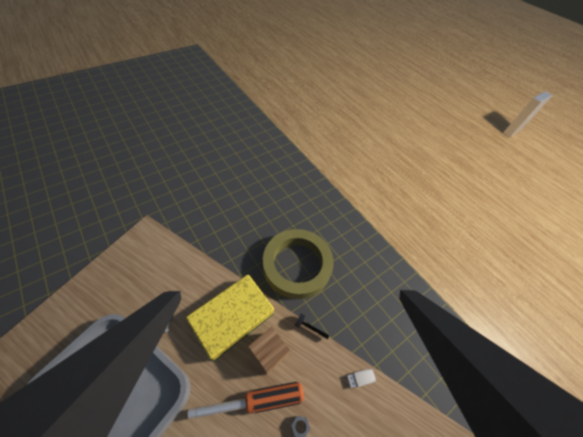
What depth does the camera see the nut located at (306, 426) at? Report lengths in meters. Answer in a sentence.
The distance between the lens and the nut located at (306, 426) is 0.32 m.

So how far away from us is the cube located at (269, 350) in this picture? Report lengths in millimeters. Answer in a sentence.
The depth of the cube located at (269, 350) is 339 mm.

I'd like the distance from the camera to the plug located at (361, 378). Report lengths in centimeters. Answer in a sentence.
The plug located at (361, 378) has a depth from the camera of 35 cm.

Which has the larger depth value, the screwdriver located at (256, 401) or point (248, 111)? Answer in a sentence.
Out of the screwdriver located at (256, 401) and point (248, 111), the one further from the camera is point (248, 111).

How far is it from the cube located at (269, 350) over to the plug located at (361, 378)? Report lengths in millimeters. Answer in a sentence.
The distance of the cube located at (269, 350) from the plug located at (361, 378) is about 124 mm.

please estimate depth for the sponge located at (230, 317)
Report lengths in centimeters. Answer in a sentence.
Measured from the camera, the sponge located at (230, 317) is 37 cm away.

